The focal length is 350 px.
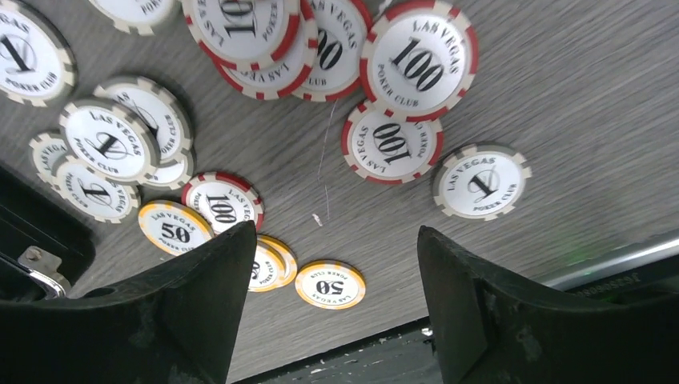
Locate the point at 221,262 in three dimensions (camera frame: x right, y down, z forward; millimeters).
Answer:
(-38, 22, 109)

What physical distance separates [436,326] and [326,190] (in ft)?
0.241

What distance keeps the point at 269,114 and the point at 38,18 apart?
0.086m

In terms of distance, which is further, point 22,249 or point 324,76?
point 22,249

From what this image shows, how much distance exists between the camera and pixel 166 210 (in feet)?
0.550

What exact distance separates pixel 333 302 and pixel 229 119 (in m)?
0.120

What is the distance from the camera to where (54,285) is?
0.163 m

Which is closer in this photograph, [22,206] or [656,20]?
[656,20]

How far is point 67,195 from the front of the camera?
16.6 cm

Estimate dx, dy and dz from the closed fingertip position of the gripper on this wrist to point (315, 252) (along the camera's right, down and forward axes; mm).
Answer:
(-11, 15, 35)

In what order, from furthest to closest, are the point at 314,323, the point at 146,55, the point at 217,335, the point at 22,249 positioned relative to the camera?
1. the point at 314,323
2. the point at 22,249
3. the point at 146,55
4. the point at 217,335

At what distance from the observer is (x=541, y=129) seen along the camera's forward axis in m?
0.132

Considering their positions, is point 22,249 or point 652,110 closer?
point 652,110

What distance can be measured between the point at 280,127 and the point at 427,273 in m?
0.082

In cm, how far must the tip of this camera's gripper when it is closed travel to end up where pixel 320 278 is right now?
5.3

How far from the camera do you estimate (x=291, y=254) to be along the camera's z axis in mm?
183

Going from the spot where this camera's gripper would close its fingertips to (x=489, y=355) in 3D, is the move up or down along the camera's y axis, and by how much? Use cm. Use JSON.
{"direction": "down", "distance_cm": 2.0}

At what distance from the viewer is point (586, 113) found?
12.7 centimetres

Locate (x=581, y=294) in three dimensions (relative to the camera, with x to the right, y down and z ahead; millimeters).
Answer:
(126, 53, 180)

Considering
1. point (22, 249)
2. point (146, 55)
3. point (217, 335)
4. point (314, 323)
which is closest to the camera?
point (217, 335)

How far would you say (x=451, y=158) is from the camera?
0.461ft

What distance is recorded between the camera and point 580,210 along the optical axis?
153 mm

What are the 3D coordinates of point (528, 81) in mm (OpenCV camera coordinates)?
(66, -40, 122)

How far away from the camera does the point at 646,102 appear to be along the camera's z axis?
12.3cm

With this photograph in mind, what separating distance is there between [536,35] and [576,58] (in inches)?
0.65

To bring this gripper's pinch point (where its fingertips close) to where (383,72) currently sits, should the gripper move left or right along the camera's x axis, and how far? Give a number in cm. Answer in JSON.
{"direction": "right", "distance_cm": 1.7}

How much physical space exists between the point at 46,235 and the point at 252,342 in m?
0.142
